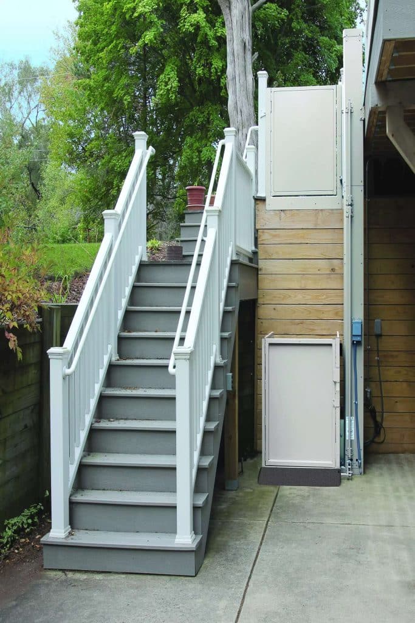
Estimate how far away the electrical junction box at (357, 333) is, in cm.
586.3
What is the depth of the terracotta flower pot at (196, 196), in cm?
727.3
